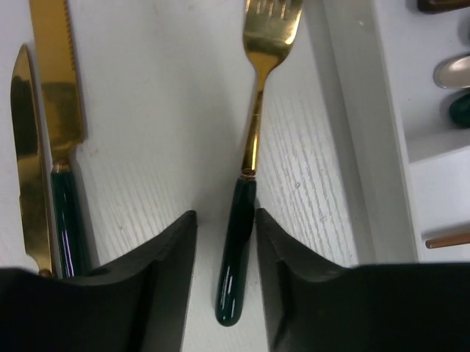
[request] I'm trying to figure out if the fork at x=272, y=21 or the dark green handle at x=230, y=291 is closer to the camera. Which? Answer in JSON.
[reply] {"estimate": "fork"}
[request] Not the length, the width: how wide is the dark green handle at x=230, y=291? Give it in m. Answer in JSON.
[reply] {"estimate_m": 0.012}
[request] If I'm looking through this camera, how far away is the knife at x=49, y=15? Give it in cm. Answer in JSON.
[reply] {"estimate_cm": 12.8}
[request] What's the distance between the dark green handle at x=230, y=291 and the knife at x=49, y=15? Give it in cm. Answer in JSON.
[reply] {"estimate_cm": 15.7}
